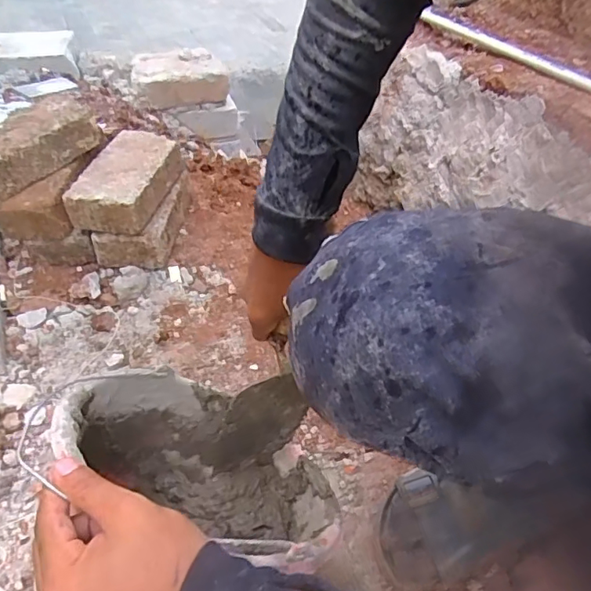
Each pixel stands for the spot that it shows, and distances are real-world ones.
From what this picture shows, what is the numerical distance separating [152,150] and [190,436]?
46.9 cm

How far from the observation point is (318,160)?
366 millimetres

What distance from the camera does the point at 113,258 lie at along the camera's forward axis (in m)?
0.772

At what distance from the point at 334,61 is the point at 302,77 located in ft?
0.080

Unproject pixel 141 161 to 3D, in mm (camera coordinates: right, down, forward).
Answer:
(-229, -199, 768)

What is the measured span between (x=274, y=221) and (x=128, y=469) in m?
0.296

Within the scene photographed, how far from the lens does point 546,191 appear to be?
1.243 m

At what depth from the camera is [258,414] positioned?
47.5 cm

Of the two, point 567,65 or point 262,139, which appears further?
point 262,139

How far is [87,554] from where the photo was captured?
10.56 inches

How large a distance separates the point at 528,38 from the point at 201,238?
124.2cm

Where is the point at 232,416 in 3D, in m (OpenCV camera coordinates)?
(-0.055, 0.106, 0.454)

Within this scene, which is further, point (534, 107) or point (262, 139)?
point (262, 139)

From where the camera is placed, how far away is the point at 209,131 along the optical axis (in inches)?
67.23

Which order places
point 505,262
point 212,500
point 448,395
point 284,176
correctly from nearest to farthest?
point 448,395, point 505,262, point 284,176, point 212,500

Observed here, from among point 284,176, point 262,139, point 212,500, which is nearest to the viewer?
point 284,176

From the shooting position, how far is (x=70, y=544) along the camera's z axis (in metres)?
0.273

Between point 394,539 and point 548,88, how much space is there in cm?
116.8

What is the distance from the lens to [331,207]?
39.1 centimetres

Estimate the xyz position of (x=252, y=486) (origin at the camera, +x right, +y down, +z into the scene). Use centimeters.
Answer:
(-4.0, 18.0, 48.8)

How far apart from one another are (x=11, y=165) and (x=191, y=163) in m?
0.600

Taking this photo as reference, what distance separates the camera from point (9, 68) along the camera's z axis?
133.7cm

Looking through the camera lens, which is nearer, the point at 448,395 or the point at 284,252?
the point at 448,395
